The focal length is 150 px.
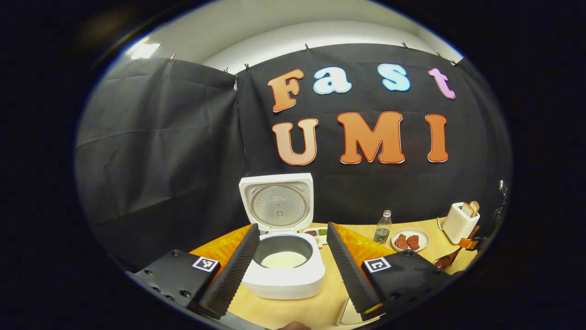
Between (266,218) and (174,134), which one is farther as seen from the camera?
(174,134)

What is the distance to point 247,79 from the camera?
0.979 metres

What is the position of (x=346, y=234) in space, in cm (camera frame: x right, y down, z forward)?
(4.9, 7.0, 11.7)

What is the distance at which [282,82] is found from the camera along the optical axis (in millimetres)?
856

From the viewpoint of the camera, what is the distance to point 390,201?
2.254 ft

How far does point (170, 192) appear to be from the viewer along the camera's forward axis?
1.767 feet

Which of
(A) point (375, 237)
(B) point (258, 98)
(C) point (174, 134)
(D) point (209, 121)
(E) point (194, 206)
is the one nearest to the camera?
(A) point (375, 237)

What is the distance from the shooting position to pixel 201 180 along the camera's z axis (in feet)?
2.431

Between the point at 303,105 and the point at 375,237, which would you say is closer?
the point at 375,237

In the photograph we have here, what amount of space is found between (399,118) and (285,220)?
781 mm

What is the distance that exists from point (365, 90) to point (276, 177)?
708 mm

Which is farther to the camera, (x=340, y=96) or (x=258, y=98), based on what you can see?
(x=258, y=98)

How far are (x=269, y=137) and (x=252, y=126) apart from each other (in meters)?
0.178

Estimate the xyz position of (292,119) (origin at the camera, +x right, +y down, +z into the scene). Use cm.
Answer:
(-0.9, -34.4, 87.7)

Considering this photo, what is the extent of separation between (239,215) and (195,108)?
2.936 ft

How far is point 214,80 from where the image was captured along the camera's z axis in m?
0.832

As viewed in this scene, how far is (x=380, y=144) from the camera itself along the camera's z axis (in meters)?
0.659

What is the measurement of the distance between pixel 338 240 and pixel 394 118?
0.775 meters

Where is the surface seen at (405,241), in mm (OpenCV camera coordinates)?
(501, 375, 431)

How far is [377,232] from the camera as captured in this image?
448 millimetres

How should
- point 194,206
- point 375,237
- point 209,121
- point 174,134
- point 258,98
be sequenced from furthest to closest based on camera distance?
1. point 258,98
2. point 209,121
3. point 194,206
4. point 174,134
5. point 375,237

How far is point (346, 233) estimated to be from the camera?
11.8cm

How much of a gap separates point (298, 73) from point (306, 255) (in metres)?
1.140
